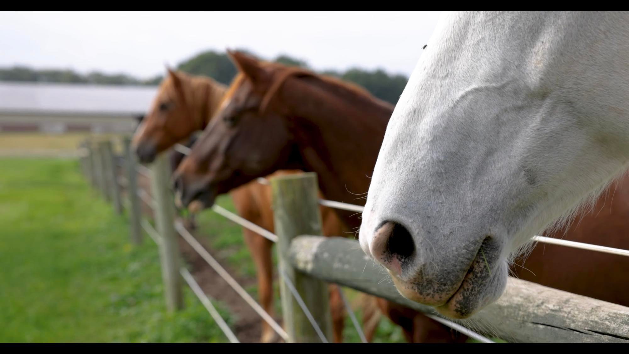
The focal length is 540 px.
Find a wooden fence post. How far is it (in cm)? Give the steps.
Position in the image: (287, 228)
Edge pixels: (292, 175), (308, 341)
Span in the image = √((308 - 292)² + (341 - 175)²) = 167 px
True span ≈ 46.1 cm
Depth = focal length · true span / span in the image = 540 · 46.1 / 167 = 149.1 cm
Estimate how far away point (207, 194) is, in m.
2.133
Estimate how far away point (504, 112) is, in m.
0.908
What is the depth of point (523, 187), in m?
0.915
